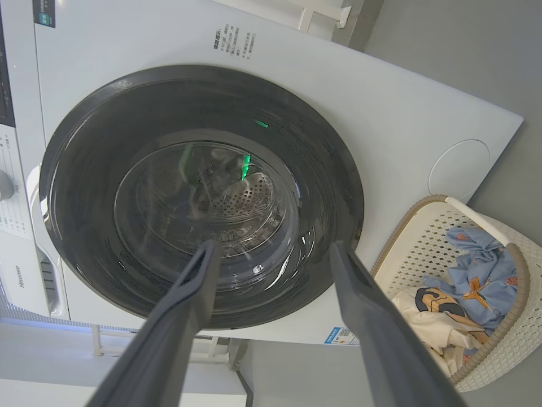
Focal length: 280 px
Looking through the camera, point (108, 292) is about 46 cm away.
Looking through the camera, point (332, 152) is about 36 cm away.
Looking through the camera, point (280, 172) is about 40 cm away.
